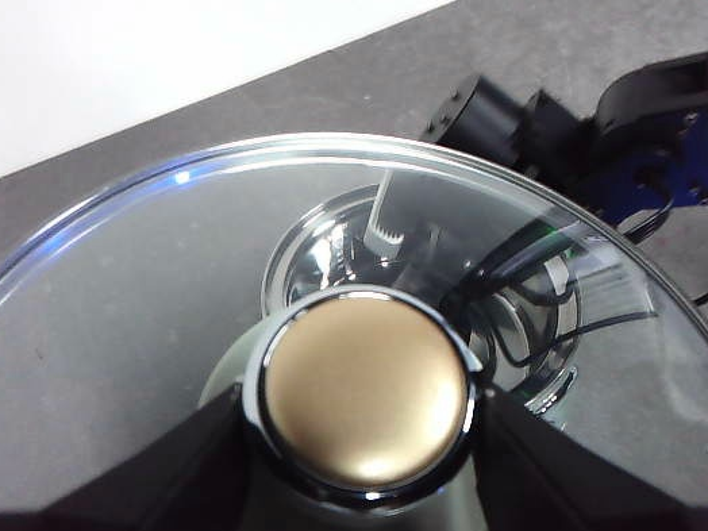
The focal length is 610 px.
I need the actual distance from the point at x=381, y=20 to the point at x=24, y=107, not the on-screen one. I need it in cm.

51.9

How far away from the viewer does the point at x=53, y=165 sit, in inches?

31.4

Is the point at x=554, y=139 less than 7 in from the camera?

No

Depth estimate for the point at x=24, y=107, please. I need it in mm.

737

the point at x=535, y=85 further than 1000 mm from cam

No

